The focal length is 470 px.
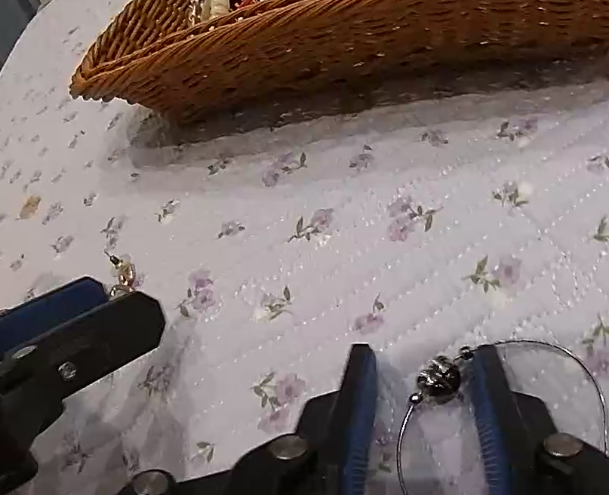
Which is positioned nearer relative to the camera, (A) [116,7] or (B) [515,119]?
(B) [515,119]

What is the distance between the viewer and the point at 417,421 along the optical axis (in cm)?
11.1

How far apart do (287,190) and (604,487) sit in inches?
5.82

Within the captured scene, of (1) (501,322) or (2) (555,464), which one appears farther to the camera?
(1) (501,322)

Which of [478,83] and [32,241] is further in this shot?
[32,241]

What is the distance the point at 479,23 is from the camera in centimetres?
14.8

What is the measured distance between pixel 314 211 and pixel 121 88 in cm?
10.8

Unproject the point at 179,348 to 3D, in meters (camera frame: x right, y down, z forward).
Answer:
(-0.045, 0.035, 0.156)

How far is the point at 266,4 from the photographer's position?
15.3cm

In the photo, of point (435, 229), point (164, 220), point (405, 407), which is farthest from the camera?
point (164, 220)

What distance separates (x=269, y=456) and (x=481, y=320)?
7.1 cm

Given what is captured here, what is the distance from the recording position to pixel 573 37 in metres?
0.146

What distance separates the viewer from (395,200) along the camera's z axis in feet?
0.512

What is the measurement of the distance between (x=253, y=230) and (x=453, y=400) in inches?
3.81

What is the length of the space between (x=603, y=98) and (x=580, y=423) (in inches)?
4.79

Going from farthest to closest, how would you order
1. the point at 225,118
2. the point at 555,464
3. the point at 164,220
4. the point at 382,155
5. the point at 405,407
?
1. the point at 225,118
2. the point at 164,220
3. the point at 382,155
4. the point at 405,407
5. the point at 555,464

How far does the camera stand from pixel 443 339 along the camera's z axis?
121 millimetres

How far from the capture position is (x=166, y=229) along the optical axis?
0.194 metres

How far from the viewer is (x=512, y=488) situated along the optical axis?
6.7 cm

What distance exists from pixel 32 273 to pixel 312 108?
0.170 m

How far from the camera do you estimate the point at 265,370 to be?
139 mm

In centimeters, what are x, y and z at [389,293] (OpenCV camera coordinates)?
(2.5, 1.4, 13.7)

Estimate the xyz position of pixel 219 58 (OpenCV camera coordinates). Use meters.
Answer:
(-0.038, -0.075, 0.175)
